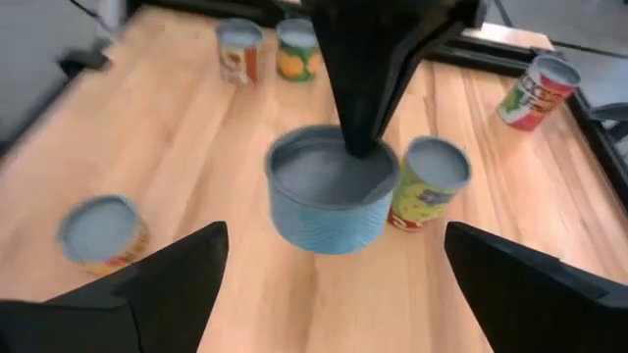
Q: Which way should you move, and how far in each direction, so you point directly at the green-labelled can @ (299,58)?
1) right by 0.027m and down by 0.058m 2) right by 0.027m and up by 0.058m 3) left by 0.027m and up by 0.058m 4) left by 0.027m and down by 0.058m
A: 3)
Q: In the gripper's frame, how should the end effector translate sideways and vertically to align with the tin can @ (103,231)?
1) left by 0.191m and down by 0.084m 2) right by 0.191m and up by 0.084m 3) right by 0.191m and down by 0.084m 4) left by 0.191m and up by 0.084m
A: 1)
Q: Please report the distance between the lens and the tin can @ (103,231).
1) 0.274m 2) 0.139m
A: 1)
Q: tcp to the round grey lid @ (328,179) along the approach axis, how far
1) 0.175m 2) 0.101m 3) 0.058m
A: 3)
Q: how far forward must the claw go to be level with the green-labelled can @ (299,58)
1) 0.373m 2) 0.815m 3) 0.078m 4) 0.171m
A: 1)
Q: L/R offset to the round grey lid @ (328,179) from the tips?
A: Left by 0.002m
